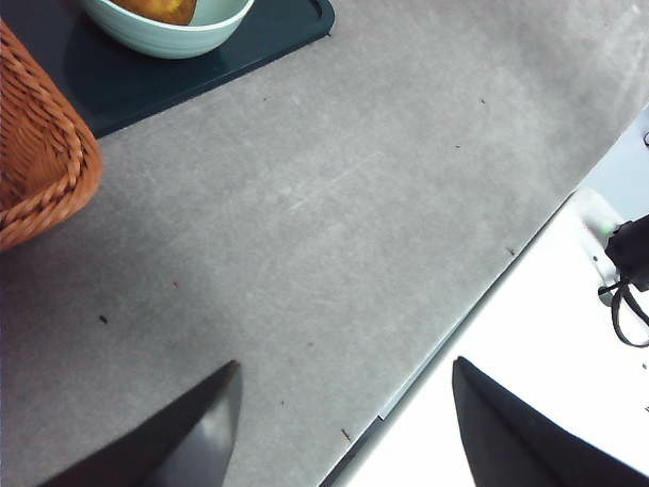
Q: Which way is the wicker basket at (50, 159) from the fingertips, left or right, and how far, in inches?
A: 6 inches left
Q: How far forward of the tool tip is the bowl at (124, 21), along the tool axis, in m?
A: around 0.21 meters
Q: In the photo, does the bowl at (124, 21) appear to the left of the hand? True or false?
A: true
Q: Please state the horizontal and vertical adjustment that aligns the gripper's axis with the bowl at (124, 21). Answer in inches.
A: 5 inches left / 4 inches up
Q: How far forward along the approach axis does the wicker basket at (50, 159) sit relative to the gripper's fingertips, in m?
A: around 0.14 meters
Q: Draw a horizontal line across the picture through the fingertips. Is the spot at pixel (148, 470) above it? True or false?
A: false
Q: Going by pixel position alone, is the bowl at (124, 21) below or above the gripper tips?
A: above
